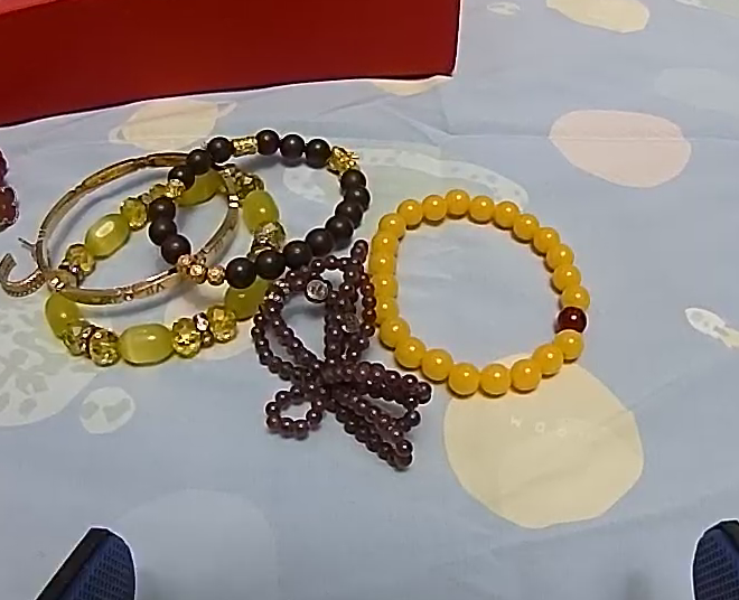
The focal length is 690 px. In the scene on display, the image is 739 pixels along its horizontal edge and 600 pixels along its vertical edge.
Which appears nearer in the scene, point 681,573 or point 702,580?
point 702,580

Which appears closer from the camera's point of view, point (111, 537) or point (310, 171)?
point (111, 537)

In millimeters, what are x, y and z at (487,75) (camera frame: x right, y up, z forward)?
(43, 85, 248)

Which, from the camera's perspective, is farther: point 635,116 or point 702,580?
point 635,116

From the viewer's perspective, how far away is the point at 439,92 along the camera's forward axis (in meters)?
0.241

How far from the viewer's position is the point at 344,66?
24.2 centimetres

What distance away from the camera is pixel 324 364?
161mm

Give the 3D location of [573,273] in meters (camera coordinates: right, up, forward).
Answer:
(0.054, 0.007, 0.179)

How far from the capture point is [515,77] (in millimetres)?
247

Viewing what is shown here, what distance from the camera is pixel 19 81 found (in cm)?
22.9

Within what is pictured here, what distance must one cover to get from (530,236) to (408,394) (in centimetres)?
6.9

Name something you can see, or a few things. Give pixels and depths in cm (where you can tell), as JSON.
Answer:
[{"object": "purple bead strand", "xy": [345, 393]}, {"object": "empty red box", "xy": [177, 40], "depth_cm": 22.7}, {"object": "yellow bead bracelet", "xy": [479, 376]}]

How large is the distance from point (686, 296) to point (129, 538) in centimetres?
15.6

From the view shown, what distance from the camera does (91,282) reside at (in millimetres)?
191

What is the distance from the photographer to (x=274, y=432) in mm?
157

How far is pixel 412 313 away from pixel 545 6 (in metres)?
0.188

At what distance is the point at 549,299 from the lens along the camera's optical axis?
0.589ft

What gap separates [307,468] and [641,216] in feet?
0.409
